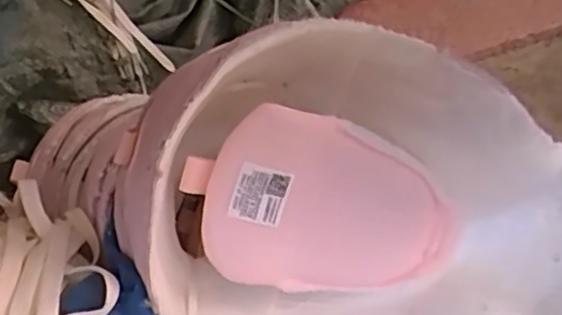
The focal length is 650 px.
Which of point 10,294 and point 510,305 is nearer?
point 10,294

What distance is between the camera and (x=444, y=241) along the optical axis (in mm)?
299

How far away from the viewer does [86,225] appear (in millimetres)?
318

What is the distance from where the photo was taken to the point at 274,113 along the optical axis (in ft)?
0.90

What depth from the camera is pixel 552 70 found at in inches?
38.46

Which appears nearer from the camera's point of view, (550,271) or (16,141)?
(550,271)

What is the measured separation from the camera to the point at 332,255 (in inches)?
11.49

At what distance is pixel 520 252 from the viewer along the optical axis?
298mm

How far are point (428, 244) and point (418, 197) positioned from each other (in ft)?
0.07

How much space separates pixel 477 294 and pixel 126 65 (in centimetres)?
45.1

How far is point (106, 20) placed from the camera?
62.5cm

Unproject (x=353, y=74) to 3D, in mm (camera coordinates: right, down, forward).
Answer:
(33, -38, 303)

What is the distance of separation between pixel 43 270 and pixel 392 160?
0.16 m

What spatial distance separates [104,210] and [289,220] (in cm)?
9.9

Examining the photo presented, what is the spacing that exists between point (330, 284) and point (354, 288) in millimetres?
12

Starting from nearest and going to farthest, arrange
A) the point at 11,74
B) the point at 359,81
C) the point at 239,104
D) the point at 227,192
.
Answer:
the point at 227,192 < the point at 359,81 < the point at 239,104 < the point at 11,74

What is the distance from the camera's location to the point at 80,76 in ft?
2.06

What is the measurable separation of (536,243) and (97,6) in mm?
473

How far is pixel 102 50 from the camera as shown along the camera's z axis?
0.63 m

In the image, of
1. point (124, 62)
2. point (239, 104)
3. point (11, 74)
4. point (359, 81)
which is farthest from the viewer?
point (124, 62)

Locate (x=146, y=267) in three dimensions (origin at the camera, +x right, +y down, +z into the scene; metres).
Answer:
(-0.053, 0.044, 0.251)

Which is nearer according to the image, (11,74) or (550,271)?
(550,271)

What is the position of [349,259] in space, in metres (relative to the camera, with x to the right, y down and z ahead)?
(0.031, 0.046, 0.292)
